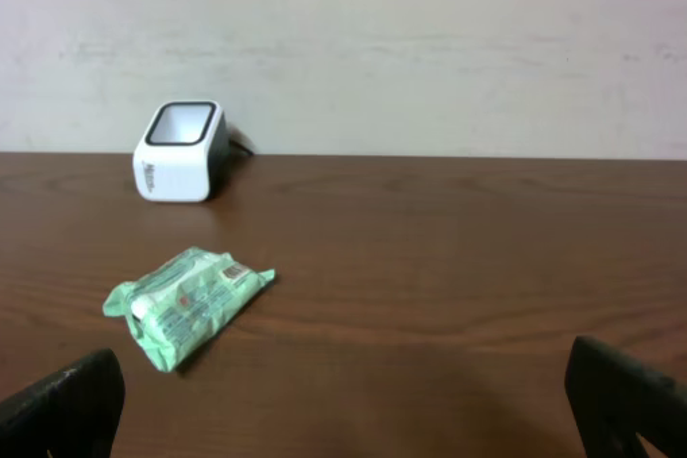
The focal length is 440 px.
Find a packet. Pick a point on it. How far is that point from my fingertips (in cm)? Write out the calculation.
Where the fingertips would meet: at (333, 384), depth ≈ 9.5 cm
Packet: at (178, 306), depth ≈ 30.5 cm
Forward = object depth - fingertip depth = 30.5 - 9.5 = 21.0 cm
Right of the fingertips ≈ -10.9 cm
Down from the fingertips ≈ 2.3 cm
Straight-line distance = √(forward² + right² + down²) = √(21.0² + (-10.9)² + 2.3²) = 23.8 cm
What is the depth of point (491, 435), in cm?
25.2
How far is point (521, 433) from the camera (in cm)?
25.3
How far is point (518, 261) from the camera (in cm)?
39.3
